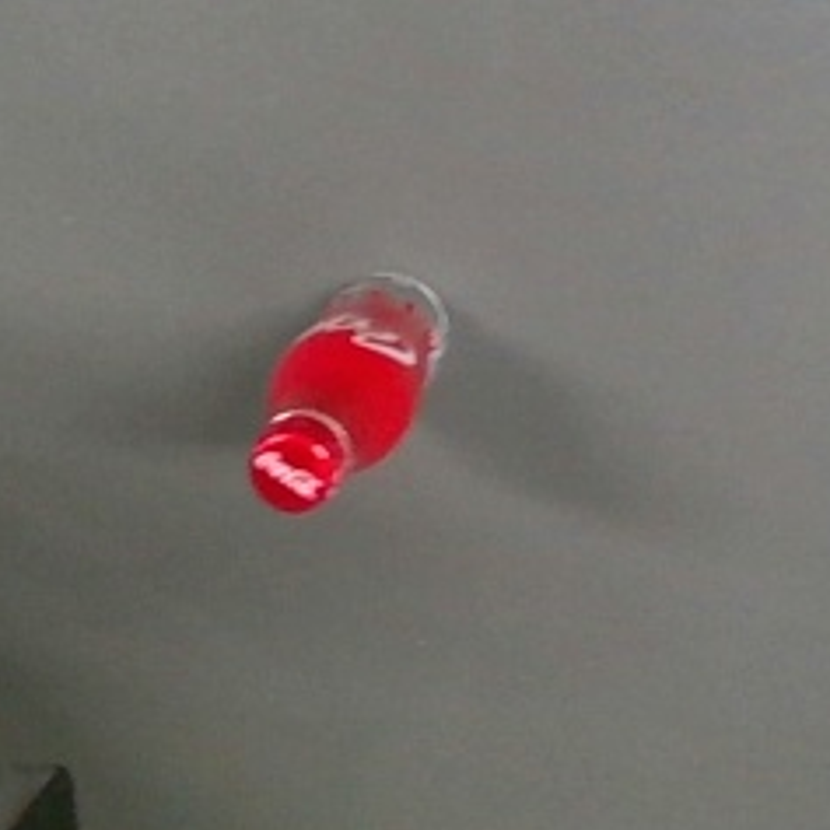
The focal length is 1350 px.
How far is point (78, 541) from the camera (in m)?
0.63
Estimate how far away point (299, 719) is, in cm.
64.5
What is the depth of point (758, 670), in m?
0.63
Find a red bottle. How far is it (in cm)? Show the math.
Position in the image: (351, 383)
Opposite edges: (280, 361), (408, 425)
Size in pixels = √((408 − 280)² + (425 − 361)²) = 143 px
Physical size ≈ 5.0 cm
Distance from the camera = focal length × physical size ÷ size in pixels = 1350 × 5.0 ÷ 143 = 47.2 cm
